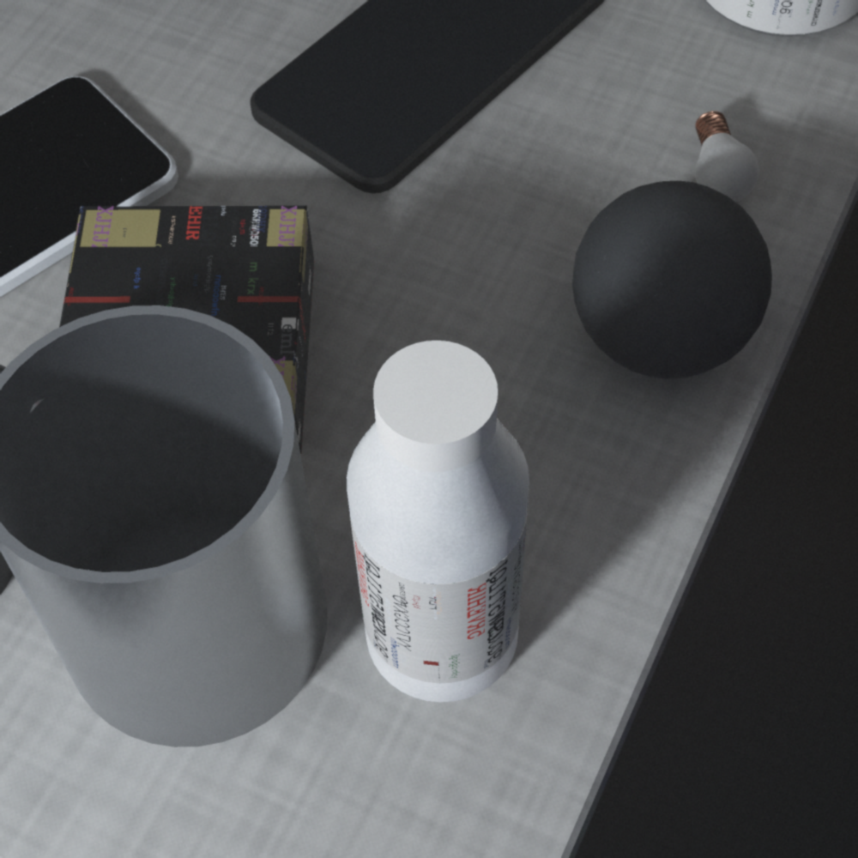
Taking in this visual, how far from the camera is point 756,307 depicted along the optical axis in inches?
19.31

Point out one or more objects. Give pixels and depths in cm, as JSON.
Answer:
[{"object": "bottle", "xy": [438, 524], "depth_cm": 37.9}, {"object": "bulb", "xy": [724, 159], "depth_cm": 55.3}]

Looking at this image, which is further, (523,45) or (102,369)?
(523,45)

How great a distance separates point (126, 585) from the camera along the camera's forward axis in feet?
1.202

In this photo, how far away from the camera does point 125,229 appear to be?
0.527m

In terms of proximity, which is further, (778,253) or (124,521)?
(778,253)

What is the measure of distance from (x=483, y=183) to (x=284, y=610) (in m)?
0.223

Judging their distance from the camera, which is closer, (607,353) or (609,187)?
(607,353)

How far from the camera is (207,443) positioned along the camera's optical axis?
463mm

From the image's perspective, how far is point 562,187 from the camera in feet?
1.893

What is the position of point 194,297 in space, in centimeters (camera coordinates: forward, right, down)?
(51.1, -8.0, -4.5)

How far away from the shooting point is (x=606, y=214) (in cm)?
49.9

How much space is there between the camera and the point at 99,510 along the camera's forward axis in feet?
1.557

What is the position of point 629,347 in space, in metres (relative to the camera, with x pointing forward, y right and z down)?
(0.493, 0.066, -0.027)

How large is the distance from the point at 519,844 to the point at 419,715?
5.0 cm

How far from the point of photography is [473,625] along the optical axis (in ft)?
1.387

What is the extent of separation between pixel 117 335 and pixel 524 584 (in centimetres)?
15.7

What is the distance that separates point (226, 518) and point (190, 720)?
0.079m
